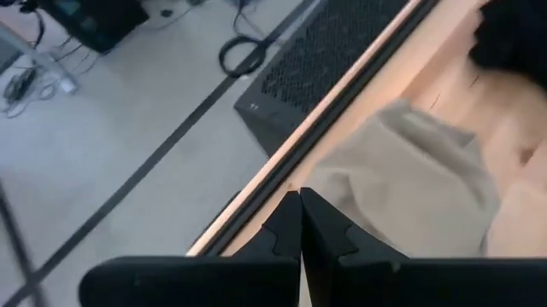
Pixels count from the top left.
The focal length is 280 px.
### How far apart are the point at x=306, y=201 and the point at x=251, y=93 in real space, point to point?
63.1 cm.

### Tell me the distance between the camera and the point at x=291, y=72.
69.0 cm.

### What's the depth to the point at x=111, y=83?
188.3 cm.

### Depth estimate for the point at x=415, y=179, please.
31.6 cm.

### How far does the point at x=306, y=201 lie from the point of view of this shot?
9.3 cm.

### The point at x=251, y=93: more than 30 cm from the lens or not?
Yes.

